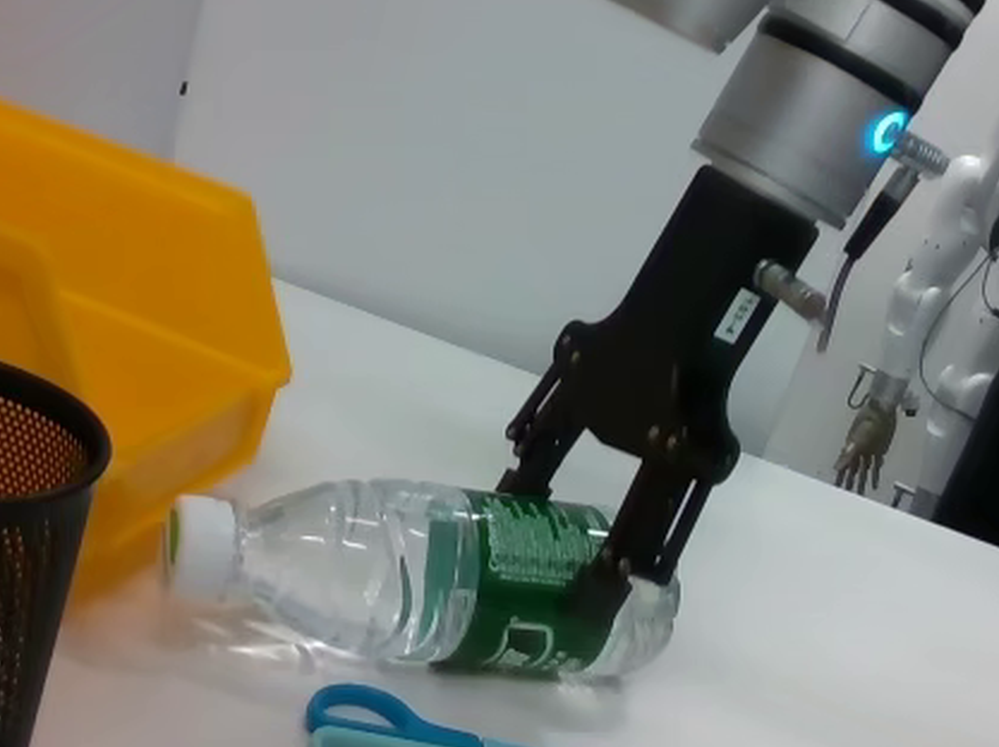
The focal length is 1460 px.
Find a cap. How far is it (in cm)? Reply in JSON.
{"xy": [202, 554], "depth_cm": 45.8}
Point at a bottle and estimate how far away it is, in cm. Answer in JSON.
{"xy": [394, 571], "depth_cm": 47.7}
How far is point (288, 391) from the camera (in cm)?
71.9
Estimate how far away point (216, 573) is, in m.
0.461
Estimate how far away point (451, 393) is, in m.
0.788
